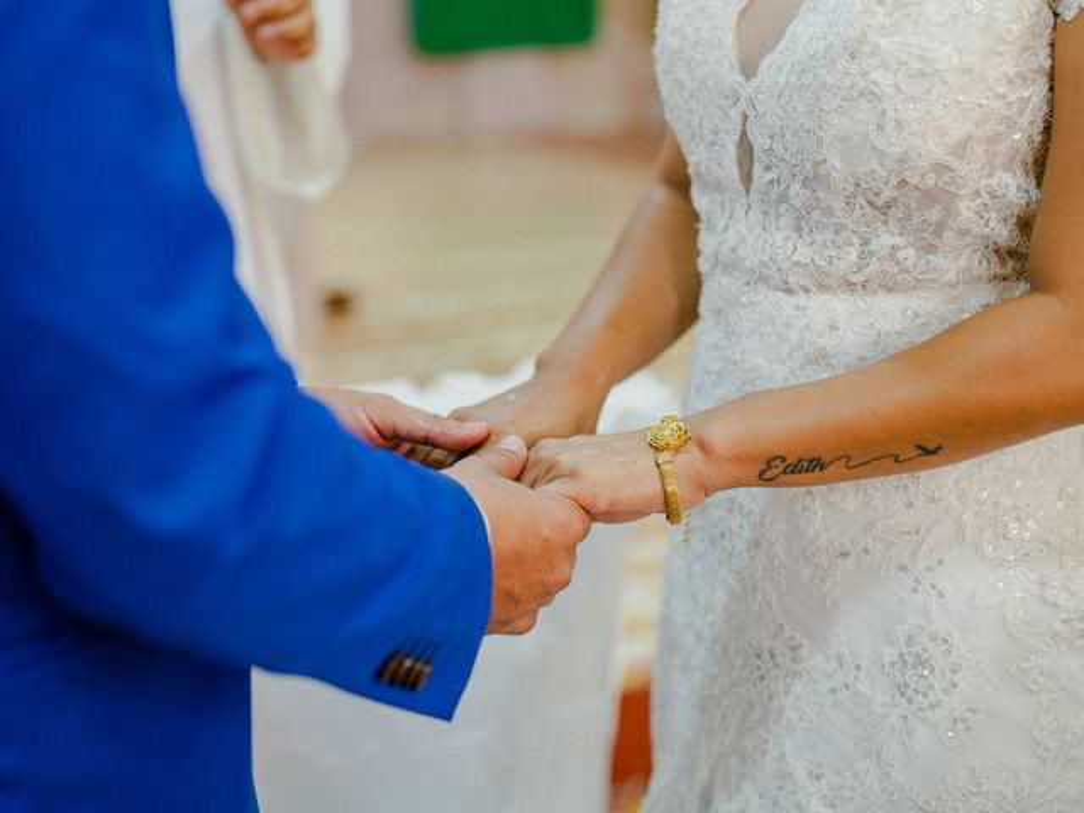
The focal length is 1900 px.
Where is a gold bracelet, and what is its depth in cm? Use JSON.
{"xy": [664, 463], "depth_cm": 106.1}
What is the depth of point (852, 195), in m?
1.05
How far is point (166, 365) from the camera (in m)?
0.77
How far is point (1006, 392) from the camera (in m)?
0.98
